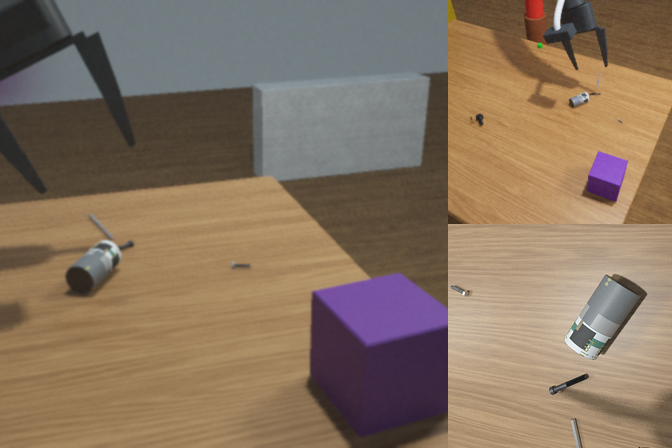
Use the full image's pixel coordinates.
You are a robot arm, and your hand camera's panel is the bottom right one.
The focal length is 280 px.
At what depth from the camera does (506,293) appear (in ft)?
0.726

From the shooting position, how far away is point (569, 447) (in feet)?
0.722

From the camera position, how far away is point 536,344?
21.8 centimetres

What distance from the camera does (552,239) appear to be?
20.2cm

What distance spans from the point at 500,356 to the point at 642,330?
0.115 m

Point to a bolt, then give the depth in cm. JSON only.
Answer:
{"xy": [567, 384], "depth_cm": 20.8}

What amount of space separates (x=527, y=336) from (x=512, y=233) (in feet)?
0.261

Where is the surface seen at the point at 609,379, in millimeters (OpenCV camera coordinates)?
(35, 31, 202)

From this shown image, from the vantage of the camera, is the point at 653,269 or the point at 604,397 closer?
the point at 653,269

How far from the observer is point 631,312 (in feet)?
0.624

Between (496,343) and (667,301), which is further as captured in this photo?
(496,343)

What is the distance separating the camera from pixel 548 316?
21.1 centimetres

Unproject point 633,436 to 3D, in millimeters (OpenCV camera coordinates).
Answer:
(52, 71, 201)

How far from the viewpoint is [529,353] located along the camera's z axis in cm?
22.1

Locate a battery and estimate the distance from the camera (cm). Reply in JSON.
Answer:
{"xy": [601, 317], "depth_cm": 17.1}

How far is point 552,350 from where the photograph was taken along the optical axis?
21.4cm

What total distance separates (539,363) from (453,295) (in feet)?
0.318

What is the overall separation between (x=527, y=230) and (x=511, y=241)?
15 millimetres

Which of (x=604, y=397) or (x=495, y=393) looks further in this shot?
(x=495, y=393)
